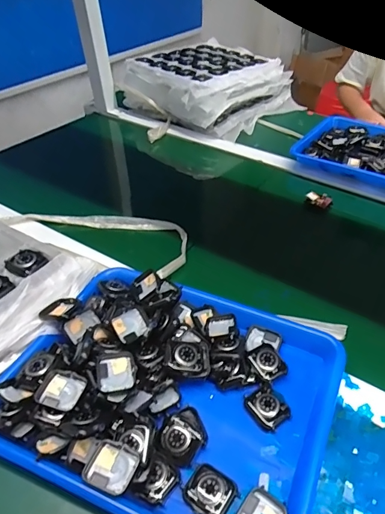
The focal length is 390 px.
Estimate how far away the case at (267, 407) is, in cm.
41.6
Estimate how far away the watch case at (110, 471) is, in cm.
34.4
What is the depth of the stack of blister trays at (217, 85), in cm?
99.5
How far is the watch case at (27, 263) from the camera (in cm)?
48.2
